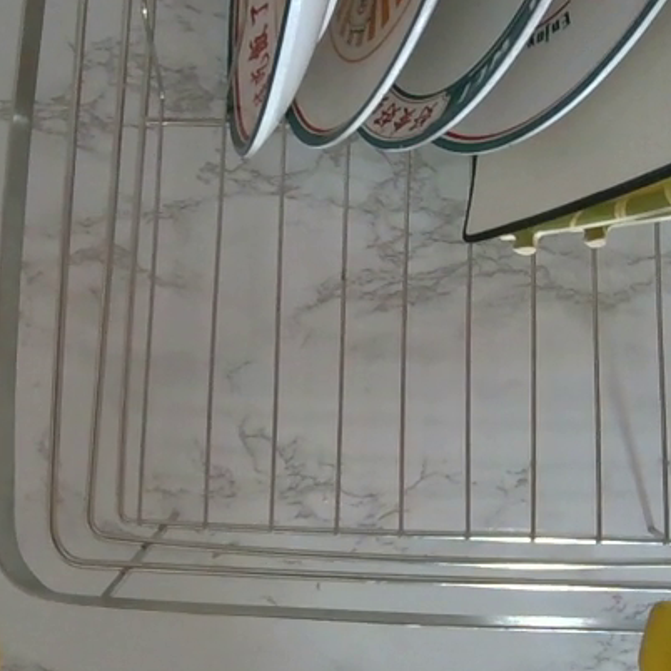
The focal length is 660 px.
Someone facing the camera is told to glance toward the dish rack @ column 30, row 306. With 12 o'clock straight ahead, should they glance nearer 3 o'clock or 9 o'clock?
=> 3 o'clock
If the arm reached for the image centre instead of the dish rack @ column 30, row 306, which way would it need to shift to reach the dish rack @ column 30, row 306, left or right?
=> left
